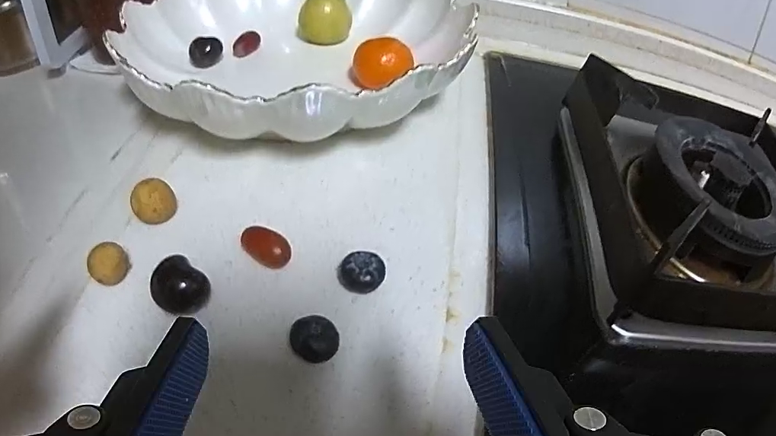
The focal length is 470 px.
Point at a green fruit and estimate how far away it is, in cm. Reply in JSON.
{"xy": [322, 14], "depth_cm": 38.6}
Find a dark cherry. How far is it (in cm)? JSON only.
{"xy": [178, 285], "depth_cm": 20.6}
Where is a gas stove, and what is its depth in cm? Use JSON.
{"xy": [699, 268], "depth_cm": 21.0}
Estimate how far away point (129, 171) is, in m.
0.297
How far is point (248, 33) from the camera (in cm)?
39.2
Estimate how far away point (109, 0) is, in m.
0.359
